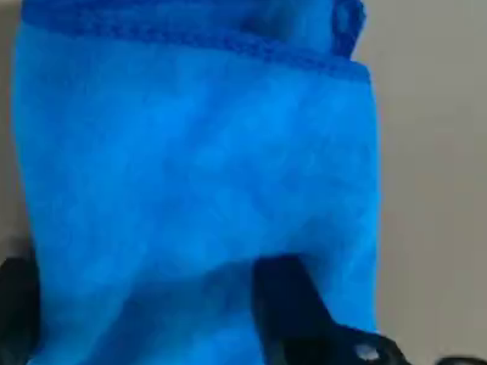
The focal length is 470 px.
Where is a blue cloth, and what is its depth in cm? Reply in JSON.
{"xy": [196, 117], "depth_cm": 12.8}
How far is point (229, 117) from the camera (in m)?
0.130
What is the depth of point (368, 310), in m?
0.153
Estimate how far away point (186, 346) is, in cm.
13.8
